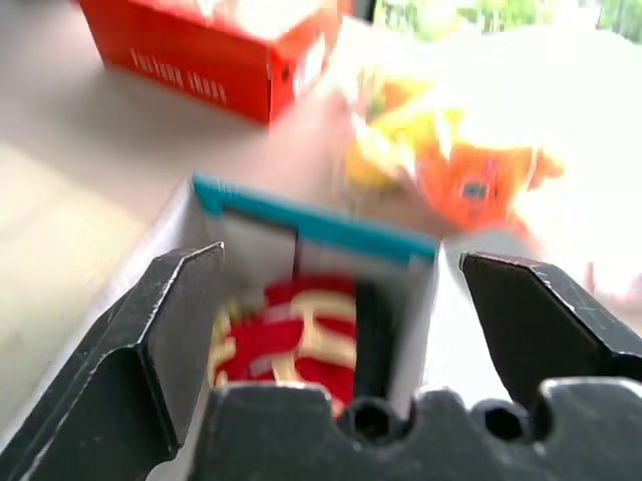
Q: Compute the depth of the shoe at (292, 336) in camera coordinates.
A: Estimated at 202 mm.
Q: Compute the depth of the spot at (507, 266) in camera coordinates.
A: Estimated at 82 mm.
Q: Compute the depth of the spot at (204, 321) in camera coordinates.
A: Estimated at 84 mm.
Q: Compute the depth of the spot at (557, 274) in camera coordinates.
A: Estimated at 73 mm.
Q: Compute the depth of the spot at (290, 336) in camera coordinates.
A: Estimated at 202 mm.
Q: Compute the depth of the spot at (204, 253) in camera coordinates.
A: Estimated at 87 mm.
